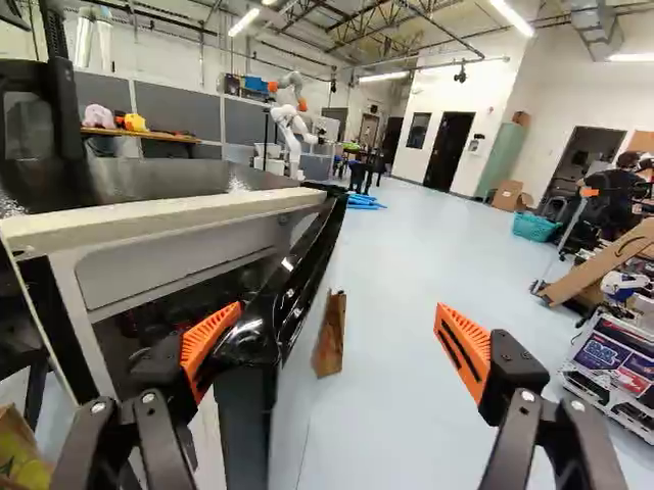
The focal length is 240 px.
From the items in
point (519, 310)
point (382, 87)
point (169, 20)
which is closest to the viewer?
point (519, 310)

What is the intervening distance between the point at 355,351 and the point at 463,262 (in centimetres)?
177.2

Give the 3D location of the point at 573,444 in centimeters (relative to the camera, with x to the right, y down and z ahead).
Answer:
(9.3, 7.4, 9.1)

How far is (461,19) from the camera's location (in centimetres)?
548.9

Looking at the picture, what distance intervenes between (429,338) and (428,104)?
24.119 ft

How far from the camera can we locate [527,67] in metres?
5.105

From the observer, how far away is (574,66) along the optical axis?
470.8cm

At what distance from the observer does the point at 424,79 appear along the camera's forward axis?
664.8 cm

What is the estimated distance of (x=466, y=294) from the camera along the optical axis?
1847 mm

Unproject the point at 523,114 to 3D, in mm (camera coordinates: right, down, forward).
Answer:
(4221, -3179, 5429)

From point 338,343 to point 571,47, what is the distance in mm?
7527

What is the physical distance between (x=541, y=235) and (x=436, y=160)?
4.063 metres

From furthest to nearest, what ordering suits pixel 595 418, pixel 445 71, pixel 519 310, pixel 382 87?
1. pixel 382 87
2. pixel 445 71
3. pixel 519 310
4. pixel 595 418

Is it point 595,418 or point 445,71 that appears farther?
point 445,71

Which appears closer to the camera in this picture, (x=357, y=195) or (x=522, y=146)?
(x=357, y=195)

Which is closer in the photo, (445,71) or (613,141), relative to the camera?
(613,141)

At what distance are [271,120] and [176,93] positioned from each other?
988mm

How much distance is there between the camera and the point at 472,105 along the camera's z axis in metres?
5.848

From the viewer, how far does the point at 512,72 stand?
5107 mm

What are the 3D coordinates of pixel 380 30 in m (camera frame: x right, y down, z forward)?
(1.053, -5.454, 5.812)

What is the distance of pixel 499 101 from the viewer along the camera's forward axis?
212.47 inches

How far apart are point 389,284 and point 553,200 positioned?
379.7 cm

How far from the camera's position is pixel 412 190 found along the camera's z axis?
6.346 metres
